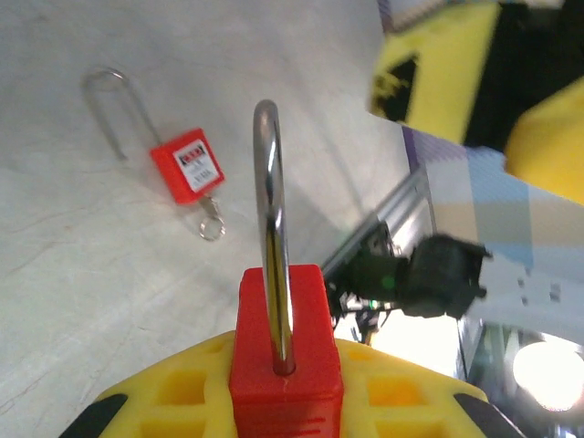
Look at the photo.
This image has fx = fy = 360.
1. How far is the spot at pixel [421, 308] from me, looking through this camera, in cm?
37.4cm
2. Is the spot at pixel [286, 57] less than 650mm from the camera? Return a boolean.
true
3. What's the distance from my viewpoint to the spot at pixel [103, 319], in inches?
9.1in
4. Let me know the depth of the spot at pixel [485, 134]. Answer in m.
0.168m
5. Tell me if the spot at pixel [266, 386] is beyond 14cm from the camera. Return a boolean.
false
